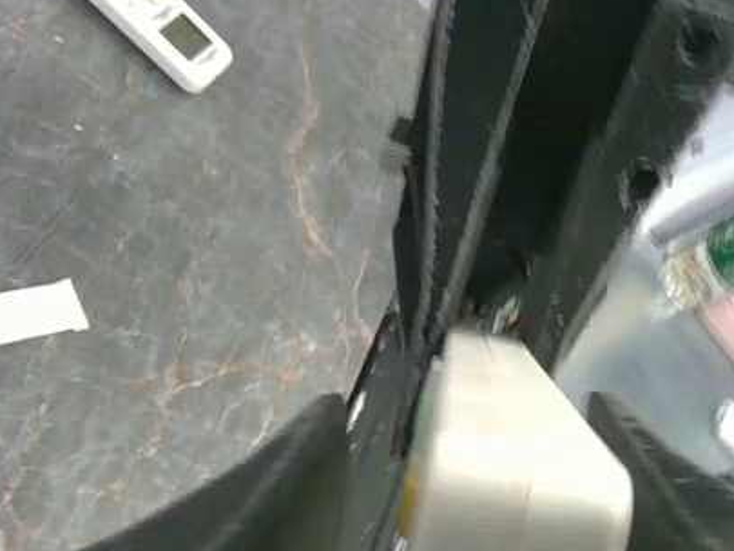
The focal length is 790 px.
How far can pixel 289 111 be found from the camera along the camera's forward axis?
574mm

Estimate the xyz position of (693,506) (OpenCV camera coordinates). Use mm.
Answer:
(37, 26, 83)

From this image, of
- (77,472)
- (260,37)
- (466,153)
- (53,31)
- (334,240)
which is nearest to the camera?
(466,153)

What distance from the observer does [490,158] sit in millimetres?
175

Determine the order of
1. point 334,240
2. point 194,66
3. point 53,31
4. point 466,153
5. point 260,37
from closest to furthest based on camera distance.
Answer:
point 466,153
point 53,31
point 194,66
point 334,240
point 260,37

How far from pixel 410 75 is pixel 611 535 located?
65.6 centimetres

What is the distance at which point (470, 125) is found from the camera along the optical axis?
0.570 ft

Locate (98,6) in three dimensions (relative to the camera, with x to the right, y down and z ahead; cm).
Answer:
(-15.4, -15.7, 48.9)

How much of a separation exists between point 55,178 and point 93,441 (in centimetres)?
14.1

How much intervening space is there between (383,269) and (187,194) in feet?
0.49

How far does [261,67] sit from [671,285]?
53.1 cm

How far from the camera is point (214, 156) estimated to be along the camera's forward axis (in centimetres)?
51.3

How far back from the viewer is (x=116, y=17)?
0.49m

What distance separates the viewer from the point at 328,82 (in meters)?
0.62

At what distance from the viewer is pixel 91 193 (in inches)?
17.52

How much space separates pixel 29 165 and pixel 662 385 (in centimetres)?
59.6

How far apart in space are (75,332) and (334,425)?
0.31 meters

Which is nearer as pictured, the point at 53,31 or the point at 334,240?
the point at 53,31

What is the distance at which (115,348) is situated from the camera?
415 millimetres

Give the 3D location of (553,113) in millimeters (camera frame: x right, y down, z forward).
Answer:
(44, -38, 181)

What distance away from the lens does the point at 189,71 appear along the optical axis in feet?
1.64

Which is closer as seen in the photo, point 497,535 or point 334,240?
point 497,535

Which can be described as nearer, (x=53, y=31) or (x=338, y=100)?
(x=53, y=31)
